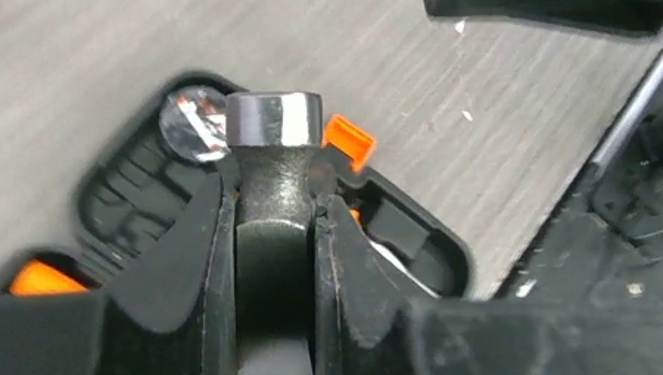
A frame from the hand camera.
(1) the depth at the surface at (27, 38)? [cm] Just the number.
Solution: 43.8
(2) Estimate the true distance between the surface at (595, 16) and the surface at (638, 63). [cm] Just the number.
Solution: 41.5
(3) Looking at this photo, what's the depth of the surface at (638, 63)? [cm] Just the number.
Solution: 59.4
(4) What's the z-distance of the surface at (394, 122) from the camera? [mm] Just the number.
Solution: 503
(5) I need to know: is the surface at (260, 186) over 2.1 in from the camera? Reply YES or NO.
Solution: YES
